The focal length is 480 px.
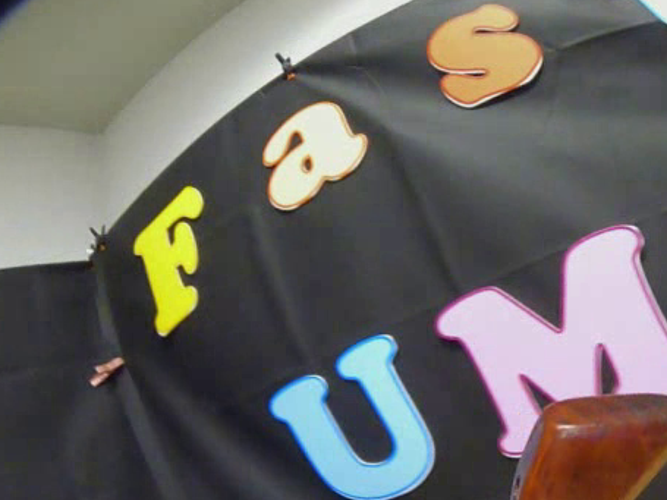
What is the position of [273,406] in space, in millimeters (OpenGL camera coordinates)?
(-139, -342, -919)

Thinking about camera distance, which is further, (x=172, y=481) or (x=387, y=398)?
(x=172, y=481)

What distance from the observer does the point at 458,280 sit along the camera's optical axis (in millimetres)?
738

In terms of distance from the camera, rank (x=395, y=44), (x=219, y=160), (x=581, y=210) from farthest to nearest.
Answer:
(x=219, y=160) → (x=395, y=44) → (x=581, y=210)

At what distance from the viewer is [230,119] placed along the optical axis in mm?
1145

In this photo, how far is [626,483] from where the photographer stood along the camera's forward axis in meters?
0.07

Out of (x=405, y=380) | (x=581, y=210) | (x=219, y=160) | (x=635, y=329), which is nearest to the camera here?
(x=635, y=329)

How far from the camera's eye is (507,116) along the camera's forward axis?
2.428ft

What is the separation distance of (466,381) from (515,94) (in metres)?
0.56

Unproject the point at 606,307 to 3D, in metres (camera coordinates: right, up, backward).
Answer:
(0.392, -0.085, -0.595)

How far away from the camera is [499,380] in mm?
675

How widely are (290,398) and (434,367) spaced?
323mm

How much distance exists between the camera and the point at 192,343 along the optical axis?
40.29 inches

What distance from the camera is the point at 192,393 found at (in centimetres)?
99.6

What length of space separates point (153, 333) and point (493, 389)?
2.642 feet

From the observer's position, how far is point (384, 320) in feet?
2.65

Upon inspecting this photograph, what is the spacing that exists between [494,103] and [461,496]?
0.78 metres

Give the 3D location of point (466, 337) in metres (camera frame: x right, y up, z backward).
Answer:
(0.212, -0.159, -0.715)

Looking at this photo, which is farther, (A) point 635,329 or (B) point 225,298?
(B) point 225,298

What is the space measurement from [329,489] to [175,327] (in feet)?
1.74

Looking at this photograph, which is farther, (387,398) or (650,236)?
(387,398)

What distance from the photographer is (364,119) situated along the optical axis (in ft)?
2.96

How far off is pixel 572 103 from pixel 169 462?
116.4cm
